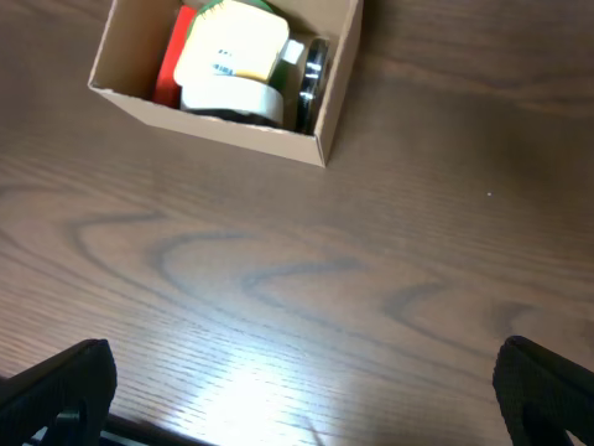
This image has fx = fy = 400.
Is the box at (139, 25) on the gripper's right or left side?
Left.
Advance the TCP 20 cm along its approach direction: would it remain short of the box?
Yes.
How big a vertical shift, in the gripper's frame, aims the gripper at the box, in centimetres?
8.2 cm up.
